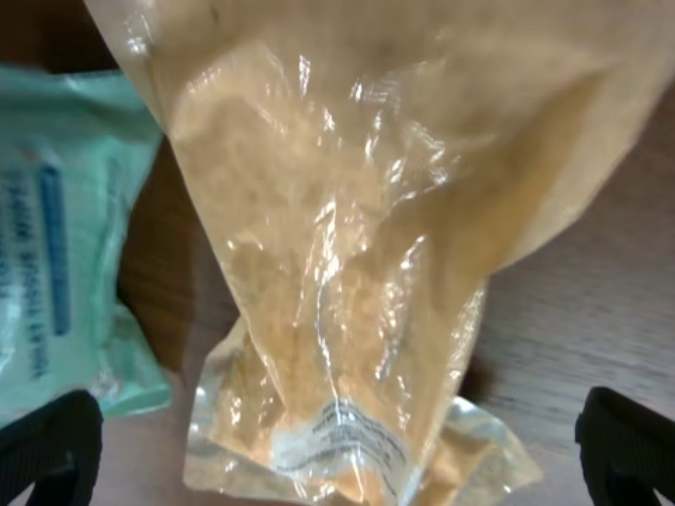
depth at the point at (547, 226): 12.1 cm.
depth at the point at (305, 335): 13.9 cm.
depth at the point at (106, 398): 16.0 cm.
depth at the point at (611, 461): 7.9 cm.
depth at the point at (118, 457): 21.1 cm.
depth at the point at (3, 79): 12.2 cm.
